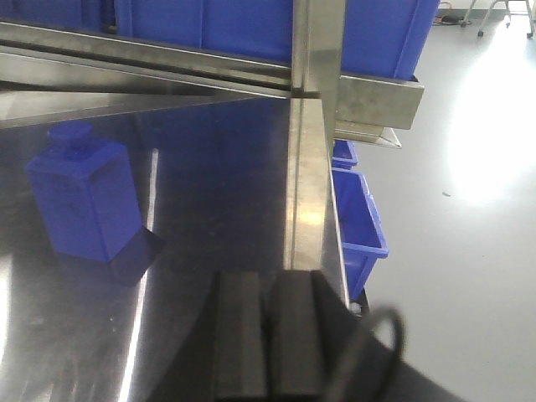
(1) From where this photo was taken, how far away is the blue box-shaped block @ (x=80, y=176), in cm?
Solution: around 24.7 centimeters
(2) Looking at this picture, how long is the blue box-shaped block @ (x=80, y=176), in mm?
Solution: around 95 millimeters
